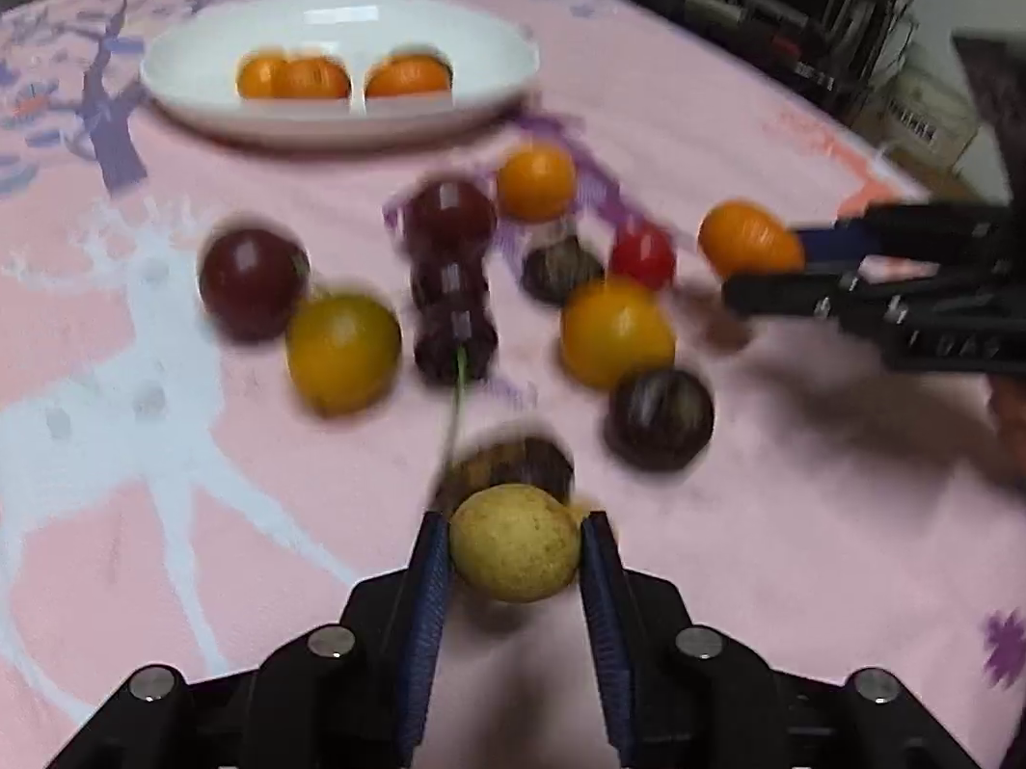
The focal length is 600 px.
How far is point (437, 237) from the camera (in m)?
0.224
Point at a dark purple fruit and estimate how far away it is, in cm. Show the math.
Pixel: (448, 223)
Opposite edges: (402, 222), (495, 217)
Span in pixels = sqrt((495 - 402)**2 + (222 - 217)**2) = 93 px
Actual span ~ 3.7 cm
Depth = focal length * actual span / span in pixels = 600 * 3.7 / 93 = 23.9 cm
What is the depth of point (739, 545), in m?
0.180
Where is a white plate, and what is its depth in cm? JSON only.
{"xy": [357, 27], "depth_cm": 38.7}
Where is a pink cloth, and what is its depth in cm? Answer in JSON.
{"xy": [67, 236], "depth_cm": 20.8}
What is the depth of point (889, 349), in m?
0.153
